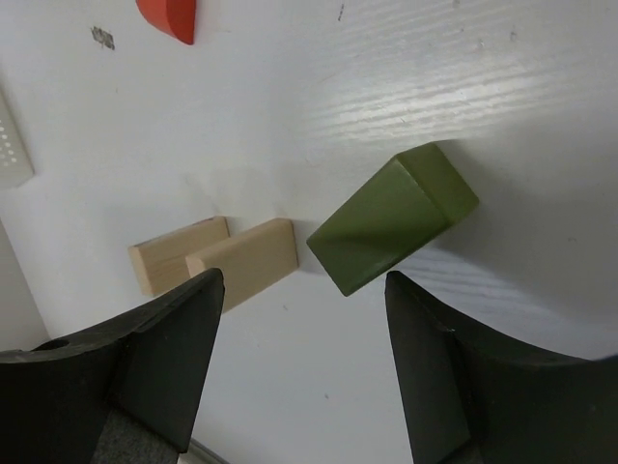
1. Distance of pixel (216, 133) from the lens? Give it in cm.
22 centimeters
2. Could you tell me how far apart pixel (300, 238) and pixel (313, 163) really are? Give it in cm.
4 centimeters
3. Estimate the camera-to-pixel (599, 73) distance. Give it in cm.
11 centimeters
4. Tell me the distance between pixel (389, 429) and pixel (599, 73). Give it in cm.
19 centimeters
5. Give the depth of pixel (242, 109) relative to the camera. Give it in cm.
20 centimeters
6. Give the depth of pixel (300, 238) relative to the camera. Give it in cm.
20 centimeters
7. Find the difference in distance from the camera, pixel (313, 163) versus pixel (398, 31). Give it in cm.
4 centimeters
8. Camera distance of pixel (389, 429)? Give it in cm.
21 centimeters
